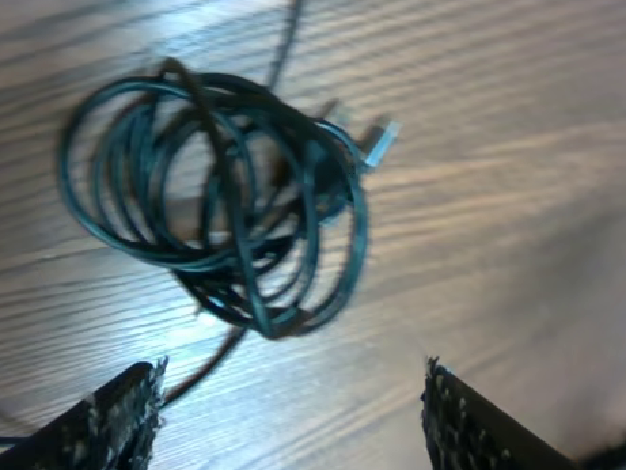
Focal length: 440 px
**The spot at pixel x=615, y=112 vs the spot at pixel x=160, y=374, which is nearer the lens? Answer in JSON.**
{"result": "spot at pixel x=160, y=374"}

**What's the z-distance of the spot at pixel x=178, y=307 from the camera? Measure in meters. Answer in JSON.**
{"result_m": 0.230}

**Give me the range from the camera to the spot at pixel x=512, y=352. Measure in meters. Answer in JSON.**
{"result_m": 0.359}

